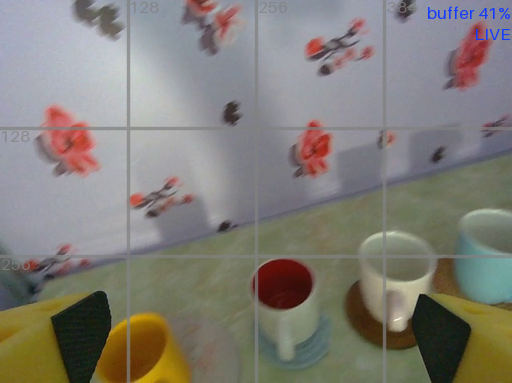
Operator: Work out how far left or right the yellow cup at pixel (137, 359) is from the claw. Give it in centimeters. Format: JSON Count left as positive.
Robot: {"left_cm": 15}
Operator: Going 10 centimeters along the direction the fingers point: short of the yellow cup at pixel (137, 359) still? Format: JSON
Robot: {"estimate": true}
